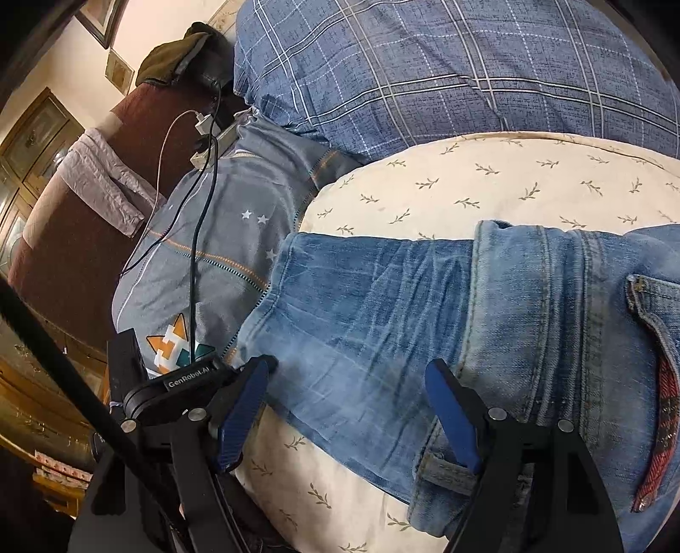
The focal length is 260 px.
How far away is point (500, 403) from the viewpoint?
0.10 m

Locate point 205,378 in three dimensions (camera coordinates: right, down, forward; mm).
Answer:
(-108, 69, 176)

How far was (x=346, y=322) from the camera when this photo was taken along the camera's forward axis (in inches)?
8.66

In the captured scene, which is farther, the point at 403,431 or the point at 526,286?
the point at 403,431

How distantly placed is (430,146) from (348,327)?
24.0 centimetres

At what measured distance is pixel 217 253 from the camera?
351 millimetres

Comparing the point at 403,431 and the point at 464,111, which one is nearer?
the point at 403,431

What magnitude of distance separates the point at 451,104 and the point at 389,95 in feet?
0.28

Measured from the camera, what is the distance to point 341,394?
7.63 inches

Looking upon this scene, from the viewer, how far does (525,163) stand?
19.9 cm

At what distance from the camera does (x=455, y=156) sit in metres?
0.25

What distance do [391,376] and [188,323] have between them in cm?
27.8

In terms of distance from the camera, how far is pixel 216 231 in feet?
1.19

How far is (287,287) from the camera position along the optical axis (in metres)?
0.27

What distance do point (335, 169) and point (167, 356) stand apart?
0.38 meters

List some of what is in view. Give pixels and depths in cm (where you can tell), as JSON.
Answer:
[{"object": "cream leaf-print bedsheet", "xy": [467, 187], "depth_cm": 22.6}, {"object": "brown headboard", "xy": [85, 255]}]

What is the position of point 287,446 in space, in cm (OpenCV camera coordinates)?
(-5.0, 14.2, 20.2)

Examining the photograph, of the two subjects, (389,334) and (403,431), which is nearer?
(403,431)
